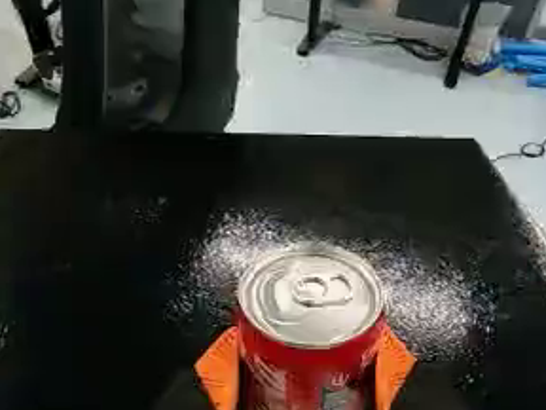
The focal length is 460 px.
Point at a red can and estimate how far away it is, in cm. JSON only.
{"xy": [311, 298], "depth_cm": 16.8}
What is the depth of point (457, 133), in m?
2.26
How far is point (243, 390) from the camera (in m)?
0.19
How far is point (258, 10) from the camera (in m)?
3.20
